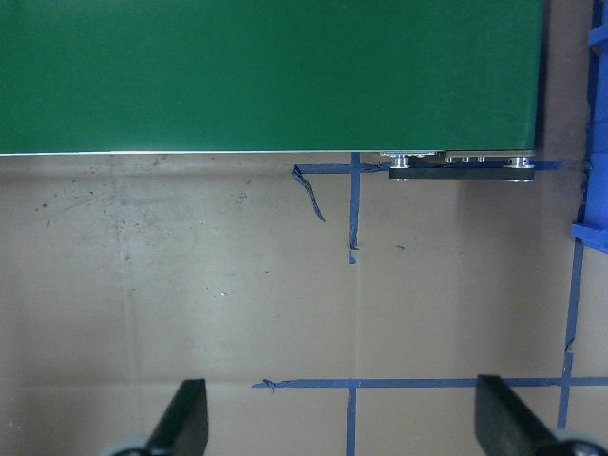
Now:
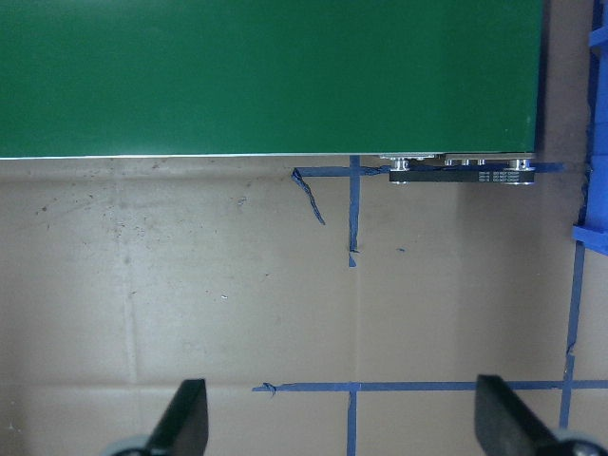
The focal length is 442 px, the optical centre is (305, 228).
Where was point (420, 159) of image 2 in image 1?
[420, 156]
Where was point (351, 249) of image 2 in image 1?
[352, 246]
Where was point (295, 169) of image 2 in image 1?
[296, 166]
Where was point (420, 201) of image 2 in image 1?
[420, 199]
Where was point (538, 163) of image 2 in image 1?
[537, 161]
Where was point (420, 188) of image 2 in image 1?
[420, 186]
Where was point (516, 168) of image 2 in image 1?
[516, 166]
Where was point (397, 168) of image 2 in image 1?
[398, 165]
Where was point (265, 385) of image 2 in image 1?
[265, 382]
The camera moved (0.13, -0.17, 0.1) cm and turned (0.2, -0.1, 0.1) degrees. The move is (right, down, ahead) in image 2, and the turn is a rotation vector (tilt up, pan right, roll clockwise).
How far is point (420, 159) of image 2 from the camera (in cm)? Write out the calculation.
Match in image 1: (420, 156)
Lens distortion: small
Corrected for the turn = (420, 156) rotated by (-0.2, 0.1, -0.1) degrees = (421, 157)
Shift in y = 157 − 159 = -2 px, too small to triangulate
Depth ≈ 39.2 cm
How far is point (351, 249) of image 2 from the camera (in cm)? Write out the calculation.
Match in image 1: (352, 246)
Lens distortion: small
Corrected for the turn = (352, 246) rotated by (-0.2, 0.1, -0.1) degrees = (353, 247)
Shift in x = 353 − 351 = 2 px, too small to triangulate
Depth ≈ 46.9 cm
